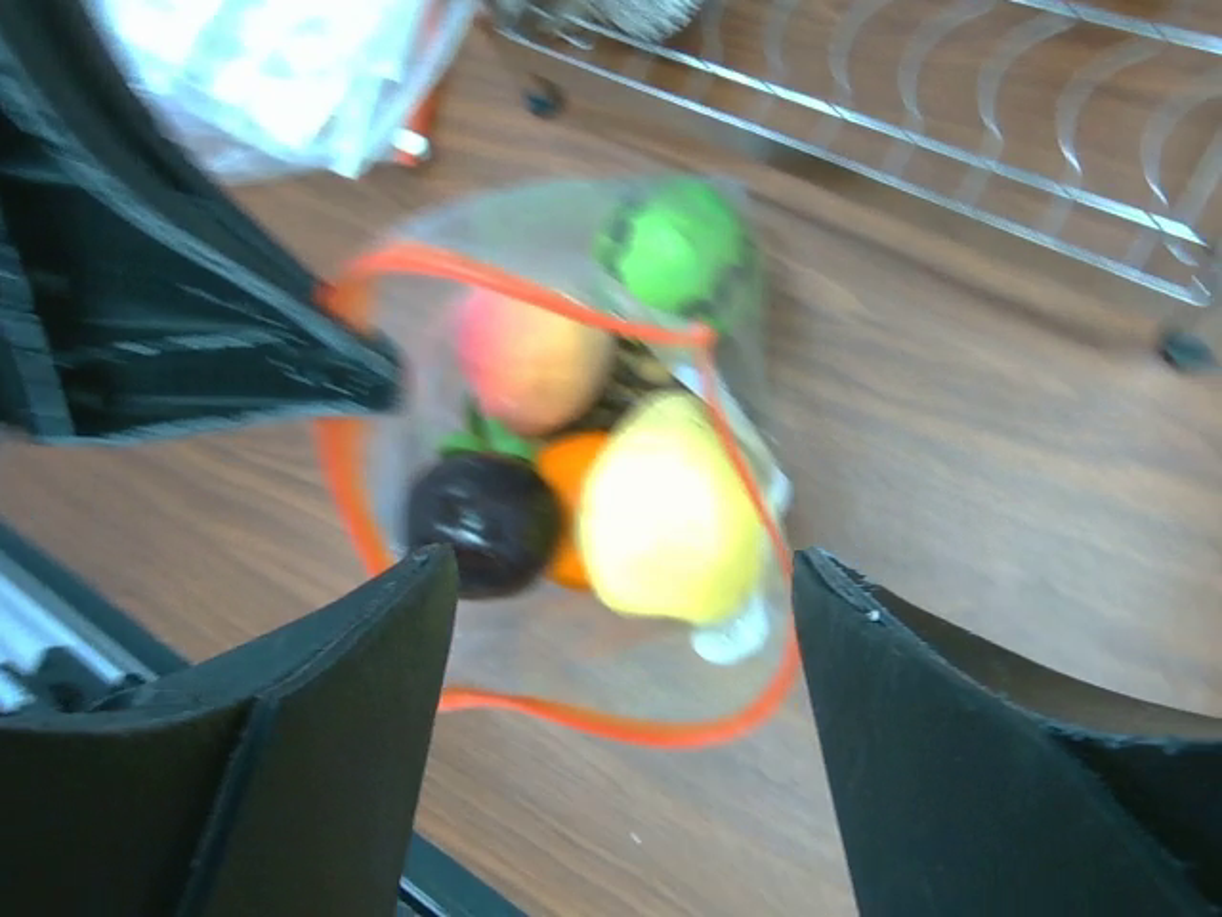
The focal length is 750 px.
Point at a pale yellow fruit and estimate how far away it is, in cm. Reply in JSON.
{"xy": [669, 520], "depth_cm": 26.3}
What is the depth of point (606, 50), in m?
0.474
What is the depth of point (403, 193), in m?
0.509
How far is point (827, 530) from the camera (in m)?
0.392
